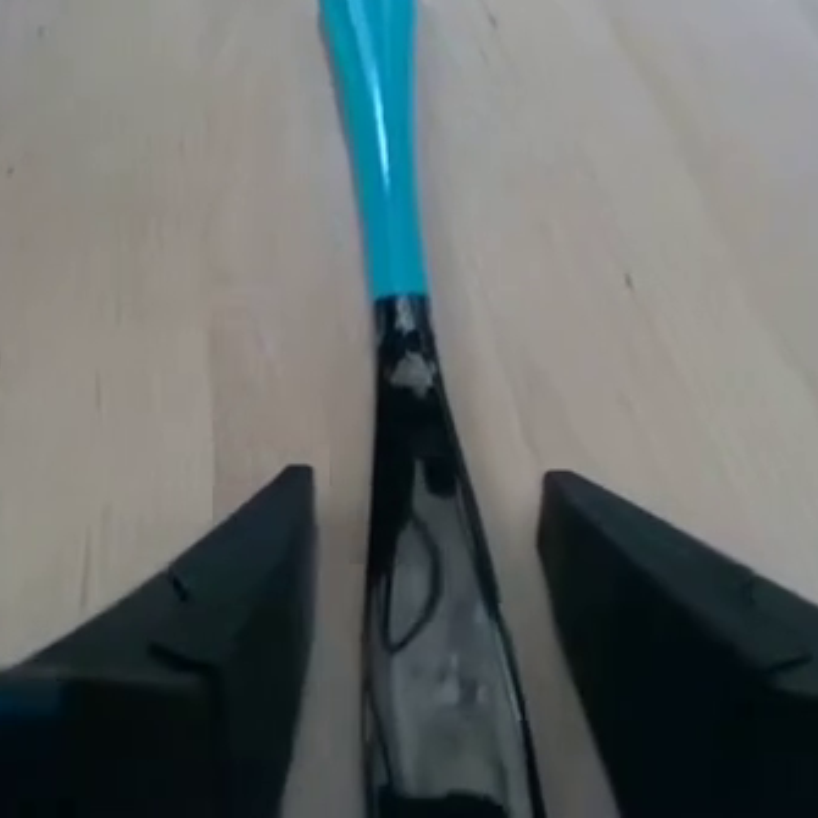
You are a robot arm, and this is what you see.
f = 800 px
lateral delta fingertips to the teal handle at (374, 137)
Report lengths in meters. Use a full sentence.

Taken left-right from the claw, the teal handle at (374, 137) is located 0.009 m left.

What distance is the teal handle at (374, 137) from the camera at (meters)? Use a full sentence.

As far as I can tell, the teal handle at (374, 137) is 0.129 m from the camera.

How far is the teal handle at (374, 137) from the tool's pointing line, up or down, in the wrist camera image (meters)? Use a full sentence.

To bring the jaws onto the teal handle at (374, 137) vertically in the wrist view, the gripper should travel 0.047 m up.

